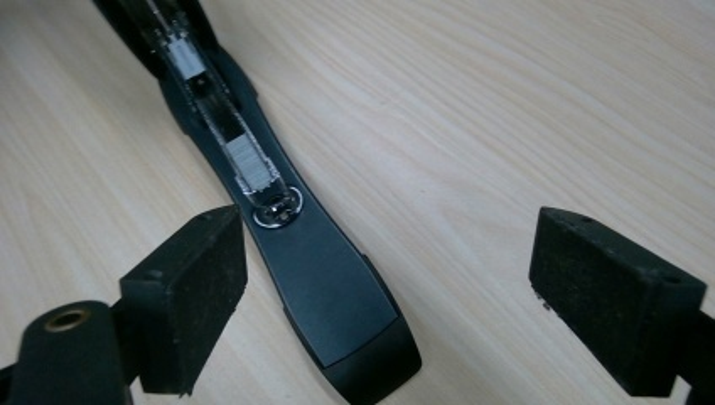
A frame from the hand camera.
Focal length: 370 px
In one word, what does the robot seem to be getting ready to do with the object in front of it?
Grasping
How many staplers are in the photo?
Just one
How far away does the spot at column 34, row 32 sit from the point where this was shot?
27.7 centimetres
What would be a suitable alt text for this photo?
An open black stapler lies on a pale wood-grain surface between two dark gripper jaws.
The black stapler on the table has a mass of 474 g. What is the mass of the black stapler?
The black stapler has a mass of 474 g.
